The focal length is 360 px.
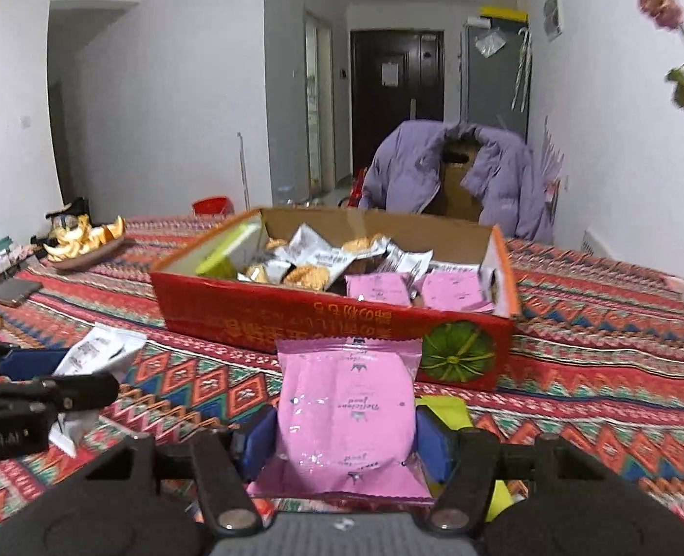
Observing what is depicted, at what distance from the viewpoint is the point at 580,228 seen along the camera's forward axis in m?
1.310

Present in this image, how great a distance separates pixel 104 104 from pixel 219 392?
397.7cm

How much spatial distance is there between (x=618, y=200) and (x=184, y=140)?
122.42 inches

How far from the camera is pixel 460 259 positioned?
0.443 metres

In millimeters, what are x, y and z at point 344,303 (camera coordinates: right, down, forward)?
(2, 18, 258)

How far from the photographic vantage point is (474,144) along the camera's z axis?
107.5 centimetres

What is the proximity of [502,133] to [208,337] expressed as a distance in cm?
109.1

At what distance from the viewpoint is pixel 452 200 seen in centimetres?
113.7

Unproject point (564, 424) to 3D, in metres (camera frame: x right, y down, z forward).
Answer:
(0.169, 0.105, 0.219)

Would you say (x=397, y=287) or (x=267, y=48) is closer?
(x=397, y=287)

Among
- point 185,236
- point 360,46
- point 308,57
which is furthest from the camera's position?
point 360,46

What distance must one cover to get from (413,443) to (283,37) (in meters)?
3.273

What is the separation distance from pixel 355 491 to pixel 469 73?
302.5 centimetres

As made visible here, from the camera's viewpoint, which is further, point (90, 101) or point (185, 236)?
point (90, 101)

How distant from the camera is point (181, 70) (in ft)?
8.271

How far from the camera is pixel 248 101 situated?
2544 millimetres

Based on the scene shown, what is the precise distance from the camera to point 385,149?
122.0cm

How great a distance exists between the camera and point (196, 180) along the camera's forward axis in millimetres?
2970

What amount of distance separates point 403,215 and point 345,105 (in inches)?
173.48

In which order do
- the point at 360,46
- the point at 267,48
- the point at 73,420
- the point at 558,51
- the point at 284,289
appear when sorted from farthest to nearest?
the point at 360,46, the point at 267,48, the point at 558,51, the point at 284,289, the point at 73,420

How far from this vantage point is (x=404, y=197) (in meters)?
1.175

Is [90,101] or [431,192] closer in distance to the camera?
[431,192]

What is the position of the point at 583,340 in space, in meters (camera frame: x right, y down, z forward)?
(0.253, 0.057, 0.313)
